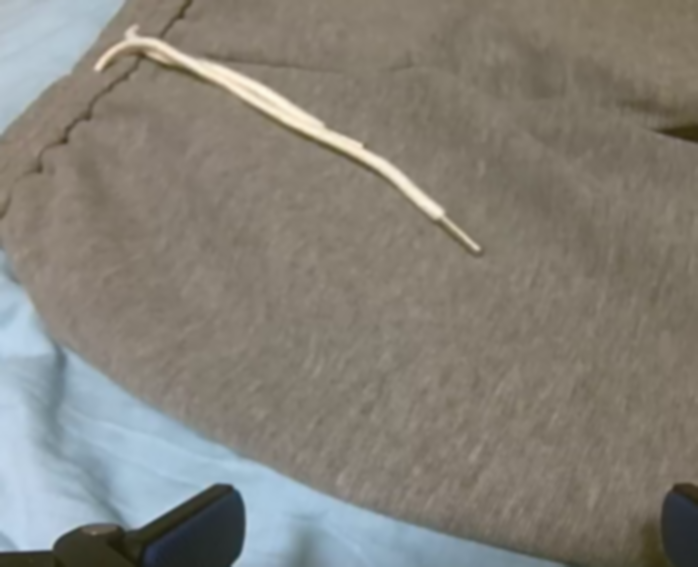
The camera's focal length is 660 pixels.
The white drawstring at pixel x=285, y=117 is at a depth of 305 millimeters.
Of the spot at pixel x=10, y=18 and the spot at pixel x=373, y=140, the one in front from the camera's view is the spot at pixel x=373, y=140.
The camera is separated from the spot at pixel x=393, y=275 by 252 millimeters.
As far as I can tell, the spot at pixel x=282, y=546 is 191 millimeters from the camera.
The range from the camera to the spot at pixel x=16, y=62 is 460 millimeters.
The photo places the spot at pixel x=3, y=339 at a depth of 272 millimeters.
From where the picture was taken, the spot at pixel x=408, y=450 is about 201 millimeters away.
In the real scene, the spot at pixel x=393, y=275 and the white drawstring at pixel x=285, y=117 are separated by 103 millimeters, point to point.
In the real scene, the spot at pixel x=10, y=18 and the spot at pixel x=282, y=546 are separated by 573 millimeters, point to point.
